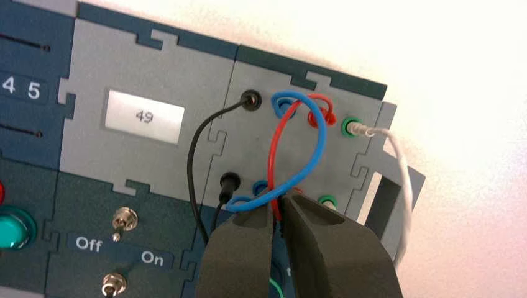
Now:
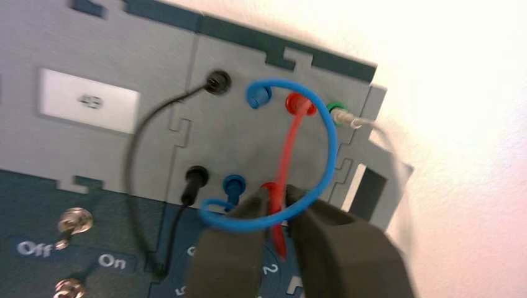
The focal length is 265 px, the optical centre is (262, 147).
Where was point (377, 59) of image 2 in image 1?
[388, 82]
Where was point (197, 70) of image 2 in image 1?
[234, 90]
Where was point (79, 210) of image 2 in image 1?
[127, 210]
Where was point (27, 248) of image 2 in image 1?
[82, 243]
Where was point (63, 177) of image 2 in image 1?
[118, 181]
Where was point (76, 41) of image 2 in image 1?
[137, 68]
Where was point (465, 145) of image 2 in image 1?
[478, 160]
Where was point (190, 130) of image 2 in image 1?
[226, 140]
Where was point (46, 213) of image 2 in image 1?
[100, 212]
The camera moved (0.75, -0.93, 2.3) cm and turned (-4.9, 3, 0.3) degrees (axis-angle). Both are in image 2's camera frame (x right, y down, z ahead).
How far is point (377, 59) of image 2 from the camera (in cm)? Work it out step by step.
Match in image 1: (388, 82)
Lens distortion: small
With the camera's turn undone = (388, 82) rotated by (4.9, -3, -0.3) degrees = (374, 59)
Shift in x = 374 - 377 = -3 px, too small to triangulate
Depth by eye ≈ 22.9 cm
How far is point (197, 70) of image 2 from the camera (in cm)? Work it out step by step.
Match in image 1: (234, 90)
Lens distortion: small
With the camera's turn undone = (234, 90) rotated by (4.9, -3, -0.3) degrees = (219, 65)
Shift in x = 219 - 197 = 22 px
Pixels from centre = 219 - 262 = -43 px
Depth = (focal length × move right - pixels from centre × move ahead) / shift = (265 × 0.75 - (-43) × 2.3) / 22 = (198.75 - (-98.9)) / 22 = 297.65 / 22 = 13.5 cm
